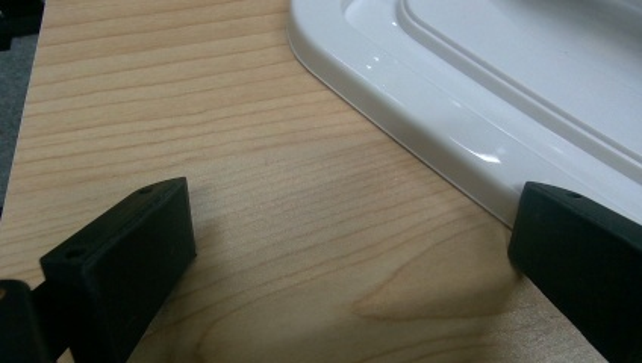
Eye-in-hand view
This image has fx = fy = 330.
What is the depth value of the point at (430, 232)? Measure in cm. 10.3 centimeters
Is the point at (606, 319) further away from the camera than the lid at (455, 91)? no
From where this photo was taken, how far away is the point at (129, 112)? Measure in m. 0.120 meters
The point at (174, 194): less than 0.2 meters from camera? yes
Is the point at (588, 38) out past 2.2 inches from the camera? yes
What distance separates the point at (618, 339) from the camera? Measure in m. 0.061 meters
